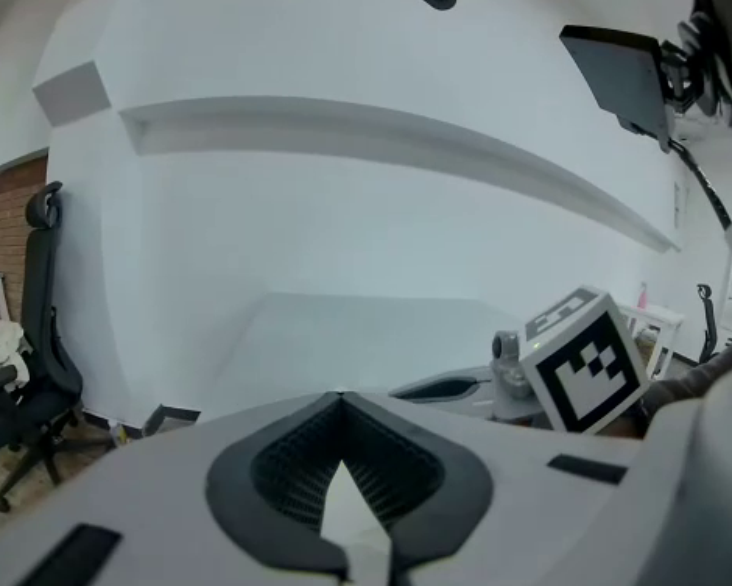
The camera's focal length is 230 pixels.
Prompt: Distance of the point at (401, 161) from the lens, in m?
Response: 0.921 meters

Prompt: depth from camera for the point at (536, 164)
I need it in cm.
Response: 99.2 centimeters

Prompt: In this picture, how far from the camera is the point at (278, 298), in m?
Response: 0.871 meters

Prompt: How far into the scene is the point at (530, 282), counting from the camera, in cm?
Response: 124.4 centimeters

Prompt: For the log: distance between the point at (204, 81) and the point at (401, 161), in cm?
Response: 83.2 centimeters

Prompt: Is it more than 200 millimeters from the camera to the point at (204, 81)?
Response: yes

